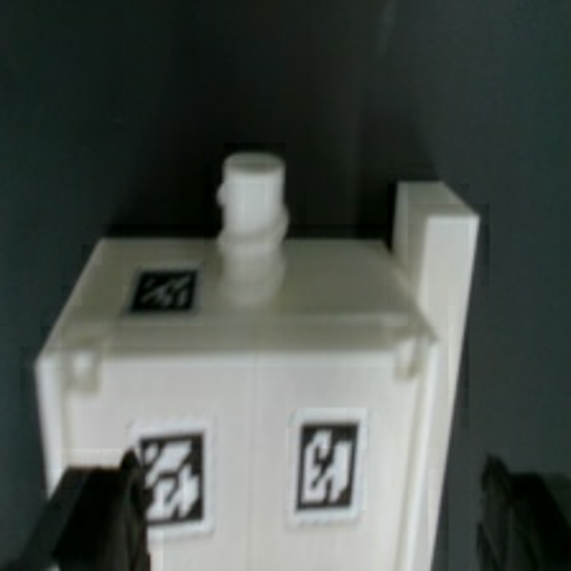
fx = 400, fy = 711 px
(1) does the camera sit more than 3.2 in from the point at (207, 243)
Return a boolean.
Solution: True
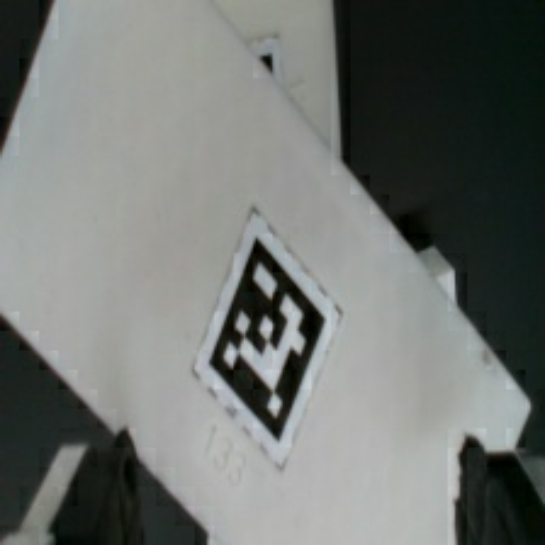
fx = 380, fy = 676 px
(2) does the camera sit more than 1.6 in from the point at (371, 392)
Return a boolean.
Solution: True
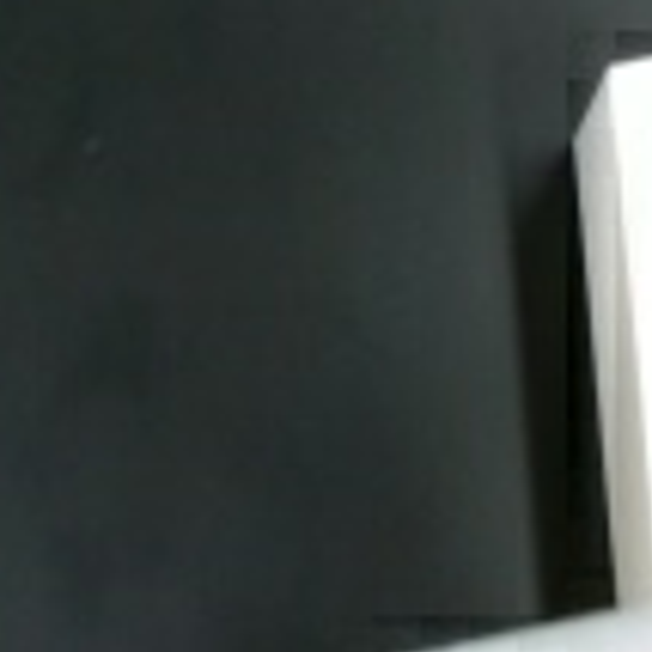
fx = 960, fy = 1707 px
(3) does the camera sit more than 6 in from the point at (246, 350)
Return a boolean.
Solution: True
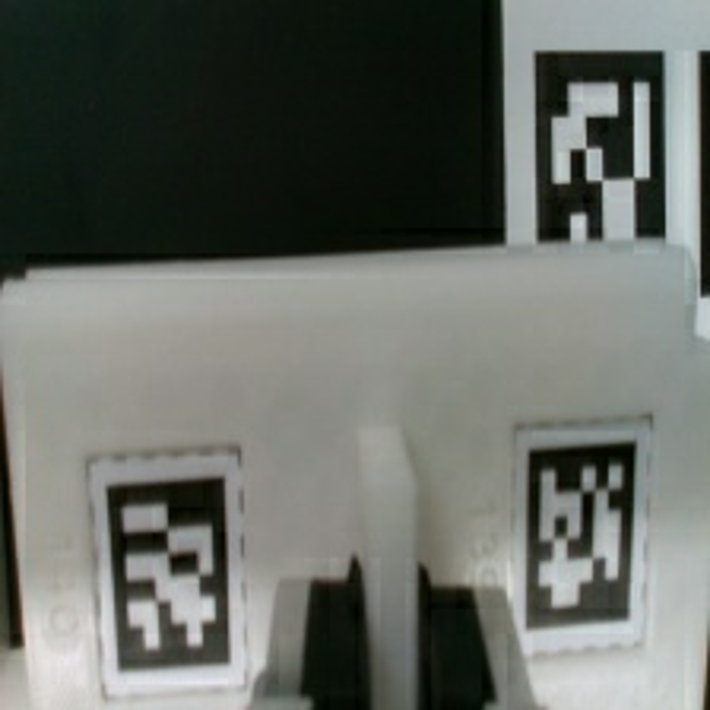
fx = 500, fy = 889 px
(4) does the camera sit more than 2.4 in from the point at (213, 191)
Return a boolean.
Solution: True
